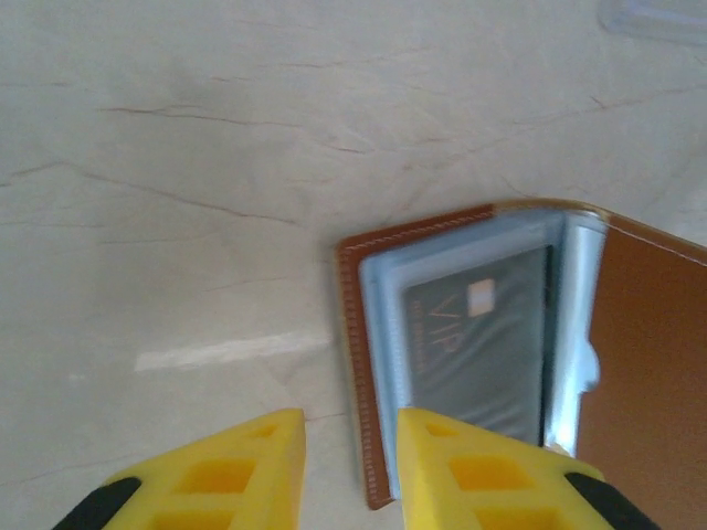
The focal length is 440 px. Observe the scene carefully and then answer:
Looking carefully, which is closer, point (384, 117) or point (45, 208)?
point (45, 208)

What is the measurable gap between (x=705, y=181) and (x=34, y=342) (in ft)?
0.80

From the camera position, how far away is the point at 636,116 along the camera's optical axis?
0.509 ft

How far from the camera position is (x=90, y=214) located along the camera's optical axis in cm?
10.8

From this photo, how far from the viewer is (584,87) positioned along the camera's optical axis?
0.14 m

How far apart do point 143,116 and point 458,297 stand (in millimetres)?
104

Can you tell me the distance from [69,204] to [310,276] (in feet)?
0.22

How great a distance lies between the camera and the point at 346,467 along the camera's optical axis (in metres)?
0.16

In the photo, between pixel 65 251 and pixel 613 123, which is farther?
pixel 613 123

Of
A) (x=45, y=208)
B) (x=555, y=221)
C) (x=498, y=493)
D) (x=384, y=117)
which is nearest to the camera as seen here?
(x=498, y=493)

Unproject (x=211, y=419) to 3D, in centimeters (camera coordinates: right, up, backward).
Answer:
(-4.2, -4.8, -13.5)

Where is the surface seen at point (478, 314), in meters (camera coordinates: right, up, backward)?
(0.044, -0.016, -0.145)

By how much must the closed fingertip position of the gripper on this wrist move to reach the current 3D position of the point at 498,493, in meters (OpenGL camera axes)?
(0.020, 0.004, 0.034)

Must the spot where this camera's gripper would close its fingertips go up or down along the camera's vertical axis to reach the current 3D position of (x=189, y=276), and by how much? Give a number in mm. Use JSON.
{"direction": "up", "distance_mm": 32}

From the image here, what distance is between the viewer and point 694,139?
167 mm

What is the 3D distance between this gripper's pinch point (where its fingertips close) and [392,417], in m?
0.06

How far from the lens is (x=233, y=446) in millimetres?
73

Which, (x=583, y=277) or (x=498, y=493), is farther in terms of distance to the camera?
(x=583, y=277)

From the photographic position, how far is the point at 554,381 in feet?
0.53

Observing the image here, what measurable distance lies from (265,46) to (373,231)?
2.32 inches

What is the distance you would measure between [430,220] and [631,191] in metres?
0.09

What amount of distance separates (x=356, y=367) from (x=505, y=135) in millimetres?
90

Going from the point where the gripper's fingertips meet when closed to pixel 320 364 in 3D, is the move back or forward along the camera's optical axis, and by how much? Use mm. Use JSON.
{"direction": "forward", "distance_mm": 49}

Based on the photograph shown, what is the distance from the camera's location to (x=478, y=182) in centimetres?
14.2

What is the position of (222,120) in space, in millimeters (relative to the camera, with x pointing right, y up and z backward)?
(-32, 38, -112)

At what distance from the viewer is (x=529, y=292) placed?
14.9 centimetres

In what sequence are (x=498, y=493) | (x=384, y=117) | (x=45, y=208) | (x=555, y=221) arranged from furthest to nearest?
(x=555, y=221) > (x=384, y=117) > (x=45, y=208) > (x=498, y=493)
